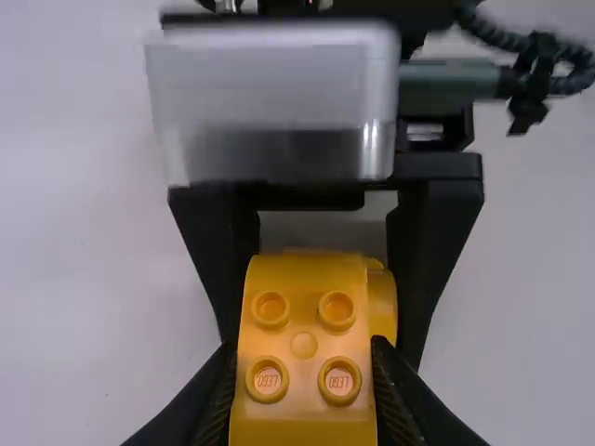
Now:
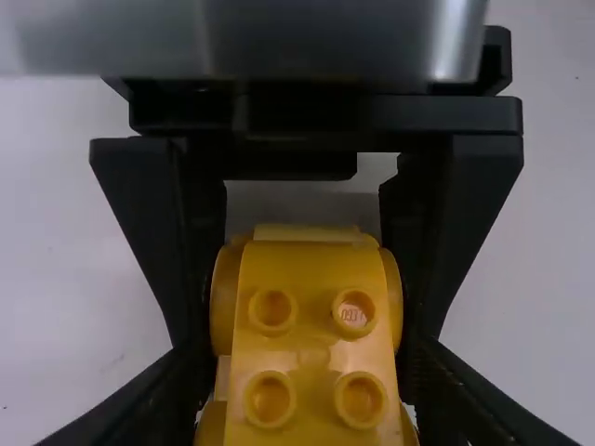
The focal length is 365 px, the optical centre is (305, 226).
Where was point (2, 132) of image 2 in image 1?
[90, 179]
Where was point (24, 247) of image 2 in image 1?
[111, 268]
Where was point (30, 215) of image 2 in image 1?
[114, 243]
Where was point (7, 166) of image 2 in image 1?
[95, 206]
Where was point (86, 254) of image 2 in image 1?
[157, 272]
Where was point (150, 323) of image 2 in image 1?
[208, 326]
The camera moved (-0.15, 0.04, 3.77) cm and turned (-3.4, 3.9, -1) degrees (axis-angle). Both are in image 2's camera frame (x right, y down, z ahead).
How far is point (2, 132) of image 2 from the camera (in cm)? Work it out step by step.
In image 1: (90, 179)
Lens distortion: small
Without the rotation = (90, 179) rotated by (3.4, -3.9, 1) degrees = (54, 150)
Parallax in x = 54 - 2 = 52 px
Pixels from centre = 54 - 305 = -251 px
Depth = (focal length * move right - pixels from centre * move ahead) / parallax = (365 * (-0.15) - (-251) * 3.77) / 52 = (-54.75 - (-946.27)) / 52 = 891.52 / 52 = 17.1 cm
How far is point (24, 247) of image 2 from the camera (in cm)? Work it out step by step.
In image 1: (111, 268)
Lens distortion: small
Without the rotation = (111, 268) rotated by (3.4, -3.9, 1) degrees = (78, 244)
Parallax in x = 78 - 24 = 54 px
Pixels from centre = 78 - 305 = -227 px
Depth = (focal length * move right - pixels from centre * move ahead) / parallax = (365 * (-0.15) - (-227) * 3.77) / 54 = (-54.75 - (-855.79)) / 54 = 801.04 / 54 = 14.8 cm
